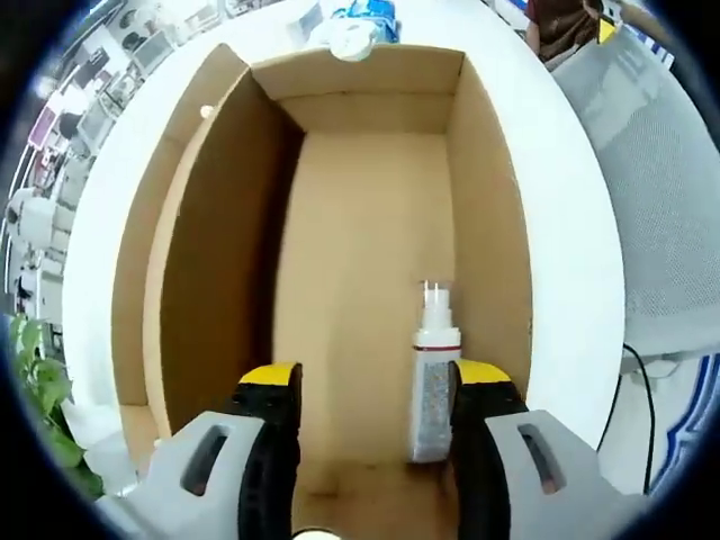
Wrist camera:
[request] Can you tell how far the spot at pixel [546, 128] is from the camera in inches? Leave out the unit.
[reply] 7.4
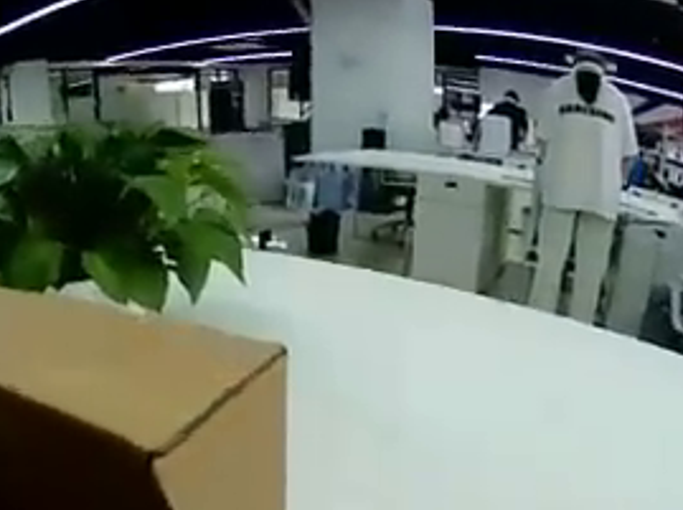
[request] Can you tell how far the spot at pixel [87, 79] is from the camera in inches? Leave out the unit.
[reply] 224.7
